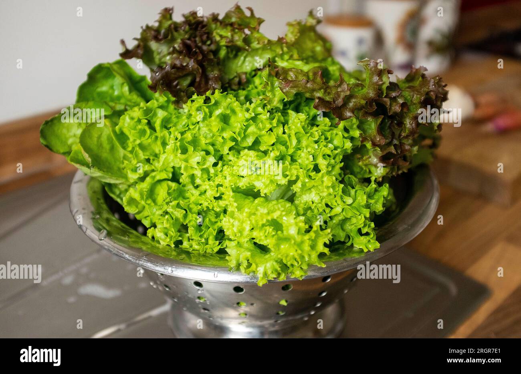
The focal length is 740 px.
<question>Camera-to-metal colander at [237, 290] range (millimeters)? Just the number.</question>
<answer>466</answer>
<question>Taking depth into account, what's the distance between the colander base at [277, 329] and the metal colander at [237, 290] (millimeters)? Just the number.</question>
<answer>70</answer>
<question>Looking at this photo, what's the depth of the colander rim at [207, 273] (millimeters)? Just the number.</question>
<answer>441</answer>
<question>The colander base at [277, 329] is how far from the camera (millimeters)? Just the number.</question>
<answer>521</answer>
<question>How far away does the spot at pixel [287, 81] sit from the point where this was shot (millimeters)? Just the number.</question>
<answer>468</answer>
